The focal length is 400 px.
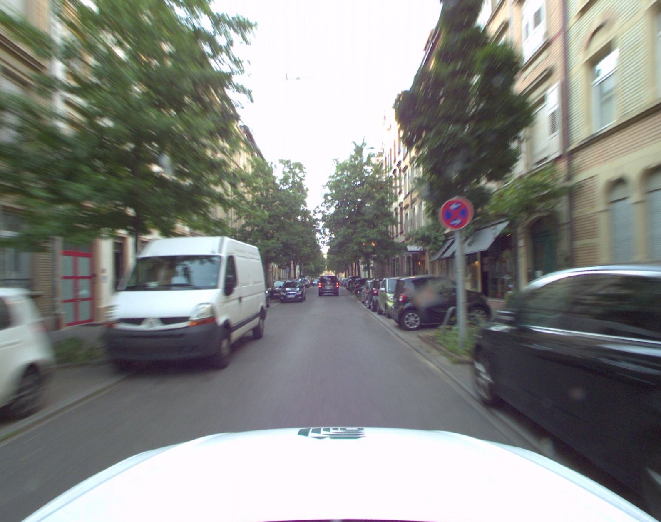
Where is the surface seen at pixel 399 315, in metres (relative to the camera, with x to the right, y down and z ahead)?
(2.00, 1.59, 11.74)

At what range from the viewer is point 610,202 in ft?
32.1

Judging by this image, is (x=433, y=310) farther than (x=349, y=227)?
No

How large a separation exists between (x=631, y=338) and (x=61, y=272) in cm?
1436

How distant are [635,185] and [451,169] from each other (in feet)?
13.8

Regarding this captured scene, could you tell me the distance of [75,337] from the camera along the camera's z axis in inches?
298

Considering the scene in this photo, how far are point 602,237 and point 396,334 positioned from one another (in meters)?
5.56

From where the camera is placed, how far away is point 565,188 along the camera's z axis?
10936 millimetres

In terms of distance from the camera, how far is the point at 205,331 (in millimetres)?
6440

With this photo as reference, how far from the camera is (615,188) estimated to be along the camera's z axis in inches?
377

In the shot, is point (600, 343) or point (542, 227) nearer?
point (600, 343)

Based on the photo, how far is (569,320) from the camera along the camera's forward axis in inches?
126

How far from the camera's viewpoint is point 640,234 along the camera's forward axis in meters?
8.73

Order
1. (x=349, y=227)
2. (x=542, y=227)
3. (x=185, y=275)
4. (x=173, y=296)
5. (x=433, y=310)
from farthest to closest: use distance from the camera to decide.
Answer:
(x=349, y=227) > (x=542, y=227) > (x=433, y=310) > (x=185, y=275) > (x=173, y=296)

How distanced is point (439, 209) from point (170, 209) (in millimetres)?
6010

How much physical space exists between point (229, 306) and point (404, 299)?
217 inches

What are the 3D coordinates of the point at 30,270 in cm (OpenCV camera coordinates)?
(-847, 27, 1130)

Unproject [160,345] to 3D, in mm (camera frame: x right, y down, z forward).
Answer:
(-2569, 1267, 6034)

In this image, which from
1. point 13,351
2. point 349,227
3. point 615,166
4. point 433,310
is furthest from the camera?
point 349,227

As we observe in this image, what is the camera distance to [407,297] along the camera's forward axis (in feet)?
37.7

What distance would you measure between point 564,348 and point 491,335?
4.88ft

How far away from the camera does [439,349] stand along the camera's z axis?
8.22 metres
